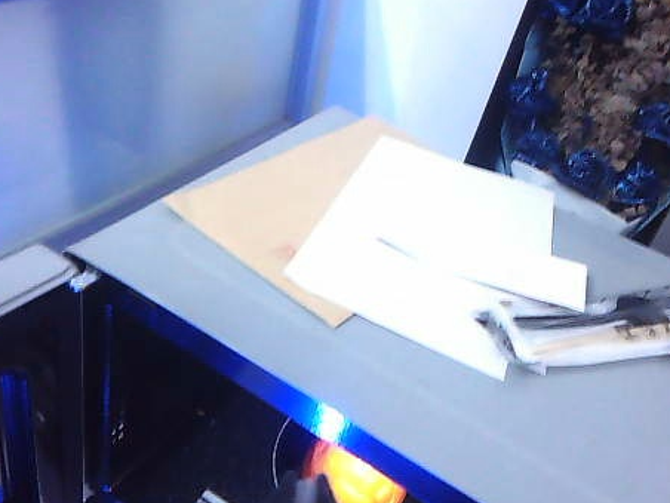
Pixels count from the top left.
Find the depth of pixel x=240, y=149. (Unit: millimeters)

It's about 892 mm away.

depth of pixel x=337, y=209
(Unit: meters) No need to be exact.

Approximately 0.46 m.

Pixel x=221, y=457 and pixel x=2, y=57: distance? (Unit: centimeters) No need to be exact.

They're about 36 cm apart.

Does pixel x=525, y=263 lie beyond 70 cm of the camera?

no

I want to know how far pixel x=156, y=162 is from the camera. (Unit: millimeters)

Close to 767 mm.

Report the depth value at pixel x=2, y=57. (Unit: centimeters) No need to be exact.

53 cm or so.

